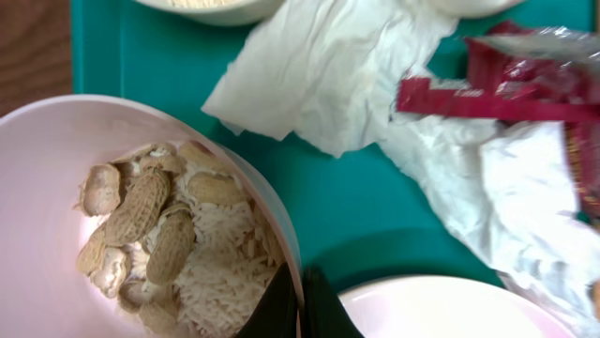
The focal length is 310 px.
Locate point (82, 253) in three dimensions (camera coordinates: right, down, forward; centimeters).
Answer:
(-9.2, 3.6, 12.8)

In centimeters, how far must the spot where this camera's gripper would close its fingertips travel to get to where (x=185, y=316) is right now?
6.5

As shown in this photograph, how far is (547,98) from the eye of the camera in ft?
0.389

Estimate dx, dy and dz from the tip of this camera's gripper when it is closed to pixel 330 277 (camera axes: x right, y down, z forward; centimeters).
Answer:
(1.7, 2.4, 6.9)

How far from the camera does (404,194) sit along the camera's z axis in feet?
0.521

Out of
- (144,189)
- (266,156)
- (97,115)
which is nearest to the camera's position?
(97,115)

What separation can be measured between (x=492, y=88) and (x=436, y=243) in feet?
0.266

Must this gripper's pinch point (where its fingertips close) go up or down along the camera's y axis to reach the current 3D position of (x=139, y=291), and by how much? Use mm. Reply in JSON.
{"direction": "down", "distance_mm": 19}

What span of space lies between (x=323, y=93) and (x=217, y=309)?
101 millimetres

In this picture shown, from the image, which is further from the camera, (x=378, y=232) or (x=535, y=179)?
(x=378, y=232)

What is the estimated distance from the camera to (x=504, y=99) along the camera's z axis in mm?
121

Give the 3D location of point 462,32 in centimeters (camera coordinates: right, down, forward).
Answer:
(7.9, -6.7, 14.8)

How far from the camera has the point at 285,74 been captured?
0.111 m

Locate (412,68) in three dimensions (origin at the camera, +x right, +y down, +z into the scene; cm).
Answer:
(5.1, -4.7, 13.9)

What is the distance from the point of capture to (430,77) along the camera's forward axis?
13.6 cm

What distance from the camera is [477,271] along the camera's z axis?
16.1cm

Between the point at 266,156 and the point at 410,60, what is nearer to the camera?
the point at 410,60

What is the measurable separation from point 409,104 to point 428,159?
27 millimetres

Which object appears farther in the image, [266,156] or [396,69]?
[266,156]

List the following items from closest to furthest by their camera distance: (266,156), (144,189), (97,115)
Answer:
(97,115)
(144,189)
(266,156)

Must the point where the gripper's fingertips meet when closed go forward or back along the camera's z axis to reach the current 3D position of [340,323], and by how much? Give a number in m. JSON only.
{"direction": "back", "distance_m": 0.036}

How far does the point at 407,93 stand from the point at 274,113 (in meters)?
0.067

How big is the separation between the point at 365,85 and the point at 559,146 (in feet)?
0.281

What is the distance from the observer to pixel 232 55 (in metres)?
0.156

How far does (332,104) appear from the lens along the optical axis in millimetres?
132

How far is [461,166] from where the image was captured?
5.31 inches

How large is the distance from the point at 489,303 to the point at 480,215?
0.169ft
